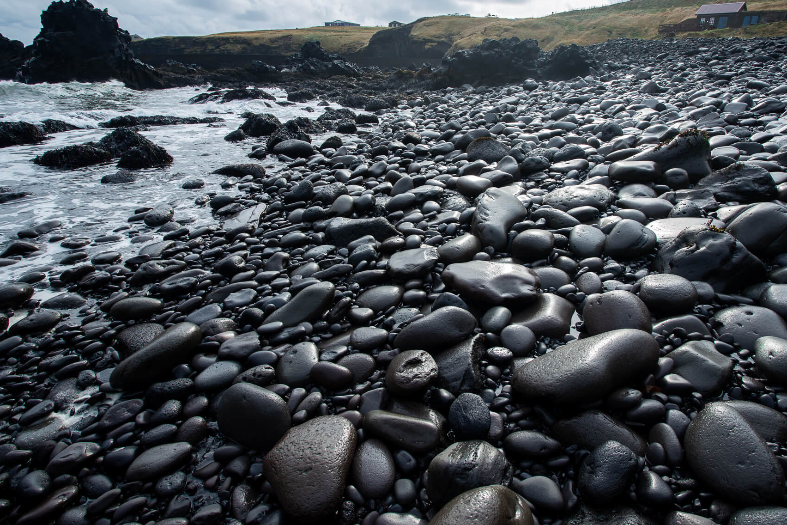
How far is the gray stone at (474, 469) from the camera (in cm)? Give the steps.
Edge pixels: (426, 489), (510, 462)
Actual span ~ 36.0 cm
Apparent span = sqrt((510 - 426)**2 + (489 - 462)**2) = 88 px
Focal length ~ 390 px
Distance = focal length * actual span / apparent span = 390 * 36.0 / 88 = 159.5 cm
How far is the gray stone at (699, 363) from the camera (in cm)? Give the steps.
Edge pixels: (675, 349), (722, 388)
Actual span ~ 30.3 cm
Apparent span = sqrt((722 - 675)**2 + (388 - 349)**2) = 61 px
Distance = focal length * actual span / apparent span = 390 * 30.3 / 61 = 193.7 cm
